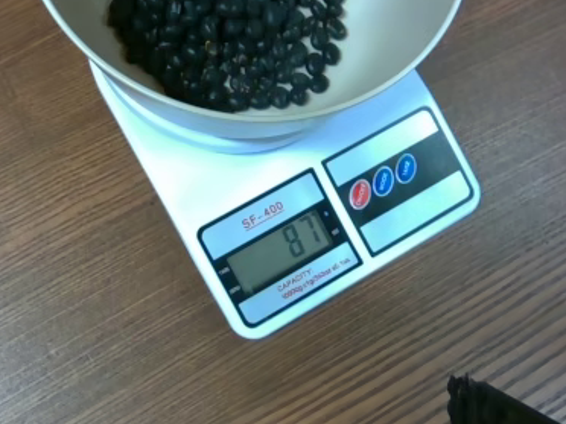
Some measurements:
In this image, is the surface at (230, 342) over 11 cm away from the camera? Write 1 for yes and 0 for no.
1
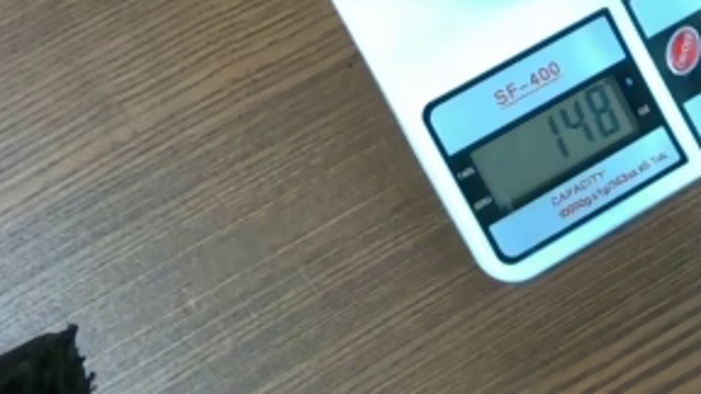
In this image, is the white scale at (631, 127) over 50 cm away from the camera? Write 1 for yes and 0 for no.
0
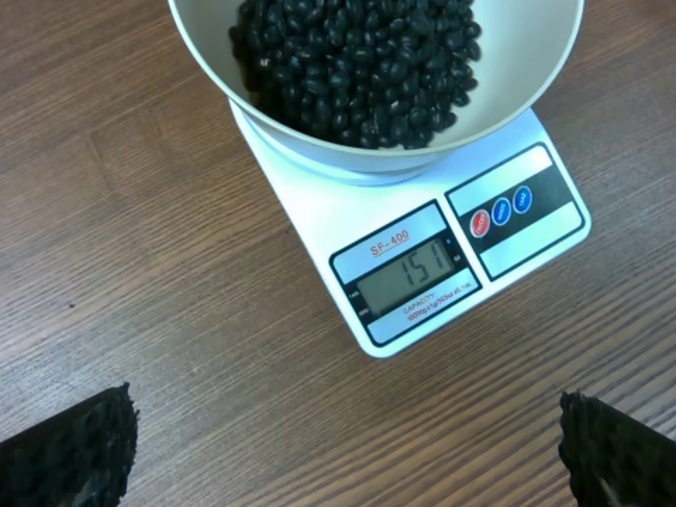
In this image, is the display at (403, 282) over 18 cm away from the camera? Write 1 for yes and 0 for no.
1
